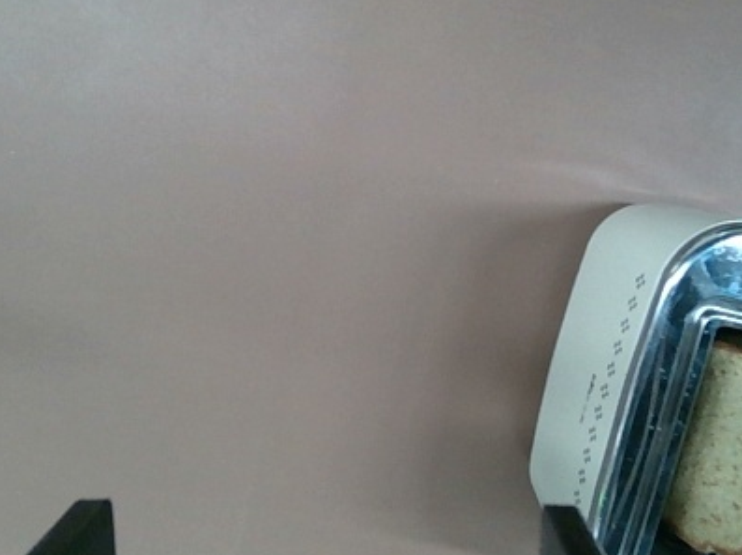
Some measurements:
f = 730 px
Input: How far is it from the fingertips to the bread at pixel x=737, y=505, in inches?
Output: I'd put it at 10.8 inches.
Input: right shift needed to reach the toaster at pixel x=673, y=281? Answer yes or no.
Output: Yes.
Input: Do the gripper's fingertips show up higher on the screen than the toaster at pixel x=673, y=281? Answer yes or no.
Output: No.
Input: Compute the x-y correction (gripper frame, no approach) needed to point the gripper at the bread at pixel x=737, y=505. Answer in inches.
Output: Move the gripper 7.4 inches right and 3.3 inches down.
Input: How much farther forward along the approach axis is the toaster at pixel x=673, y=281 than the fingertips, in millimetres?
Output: 211 millimetres ahead.
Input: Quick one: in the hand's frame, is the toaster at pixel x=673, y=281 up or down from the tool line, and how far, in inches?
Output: It's 0.9 inches up in the gripper's frame.
